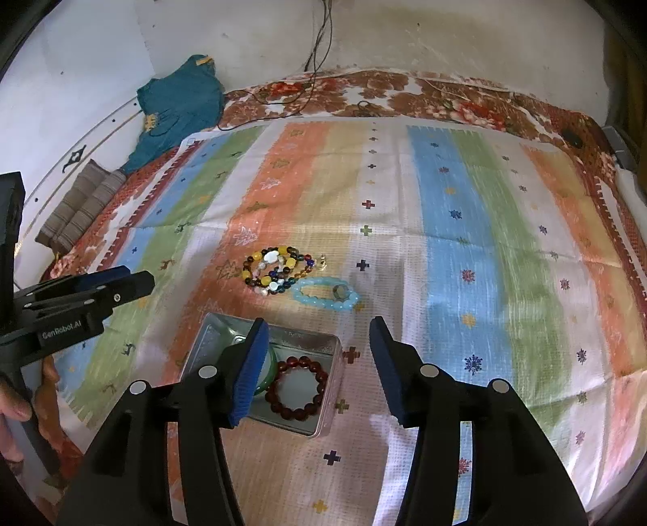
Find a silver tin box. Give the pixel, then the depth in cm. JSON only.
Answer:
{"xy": [316, 344], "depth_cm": 23.2}

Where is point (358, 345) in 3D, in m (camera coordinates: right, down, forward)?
(0.039, 0.088, 0.261)

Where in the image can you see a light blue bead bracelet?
(326, 293)

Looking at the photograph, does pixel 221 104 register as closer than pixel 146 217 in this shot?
No

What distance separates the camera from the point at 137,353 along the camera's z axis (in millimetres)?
274

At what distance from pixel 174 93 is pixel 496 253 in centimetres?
122.2

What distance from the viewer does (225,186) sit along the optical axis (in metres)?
0.47

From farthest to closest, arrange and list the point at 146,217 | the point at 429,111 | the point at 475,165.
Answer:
the point at 429,111, the point at 146,217, the point at 475,165

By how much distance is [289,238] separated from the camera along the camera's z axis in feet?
1.20

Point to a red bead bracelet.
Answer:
[297, 387]

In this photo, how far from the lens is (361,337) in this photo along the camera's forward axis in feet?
0.87

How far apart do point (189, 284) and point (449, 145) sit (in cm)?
60.0

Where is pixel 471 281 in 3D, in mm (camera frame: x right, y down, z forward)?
(193, 22, 281)

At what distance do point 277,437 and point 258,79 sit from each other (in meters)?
1.15

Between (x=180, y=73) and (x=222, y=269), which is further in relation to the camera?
(x=180, y=73)

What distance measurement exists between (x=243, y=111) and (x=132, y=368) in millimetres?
840

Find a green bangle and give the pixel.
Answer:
(270, 374)

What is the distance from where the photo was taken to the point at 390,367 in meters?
0.08

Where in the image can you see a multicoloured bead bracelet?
(277, 271)

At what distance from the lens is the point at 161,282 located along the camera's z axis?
35.1 centimetres

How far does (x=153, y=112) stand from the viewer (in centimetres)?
73.4

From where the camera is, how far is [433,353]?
240mm
